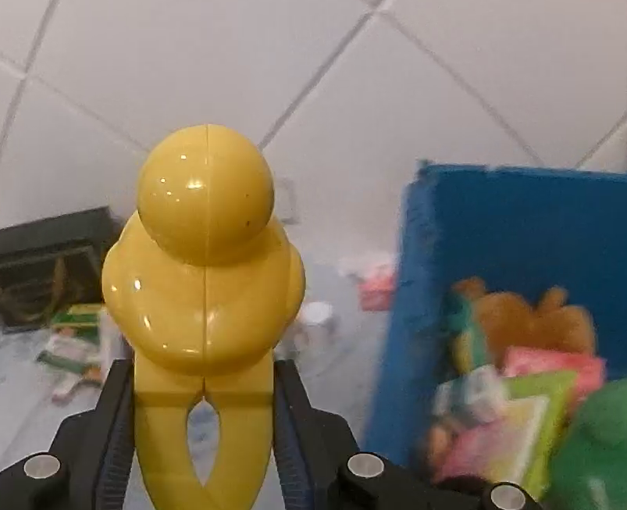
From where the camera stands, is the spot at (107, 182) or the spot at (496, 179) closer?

The spot at (496, 179)

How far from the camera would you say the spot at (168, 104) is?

730 millimetres

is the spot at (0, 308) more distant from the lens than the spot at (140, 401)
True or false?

True

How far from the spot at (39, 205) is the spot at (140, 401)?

933 millimetres

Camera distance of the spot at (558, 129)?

695 millimetres

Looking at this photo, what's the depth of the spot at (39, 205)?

867 millimetres

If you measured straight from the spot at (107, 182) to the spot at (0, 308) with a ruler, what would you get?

319 millimetres

